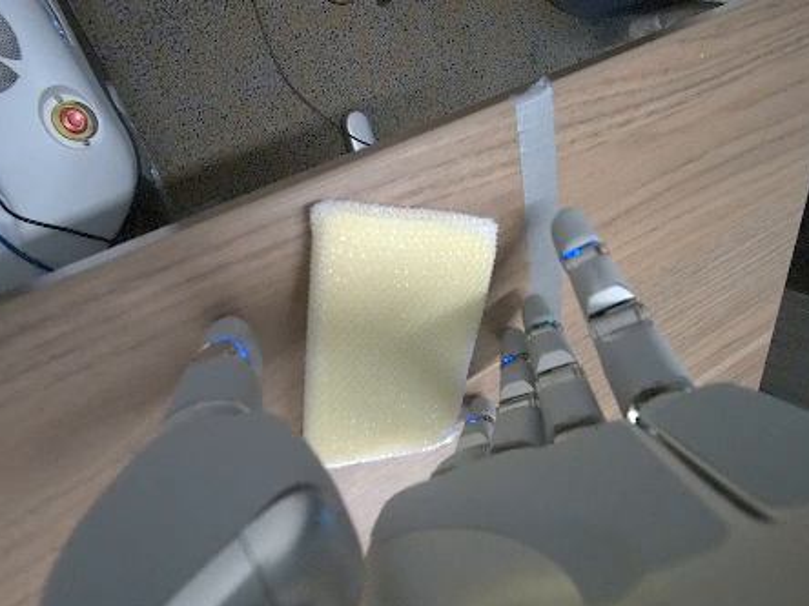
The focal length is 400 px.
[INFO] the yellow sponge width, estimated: 0.071 m
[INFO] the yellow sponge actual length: 0.103 m
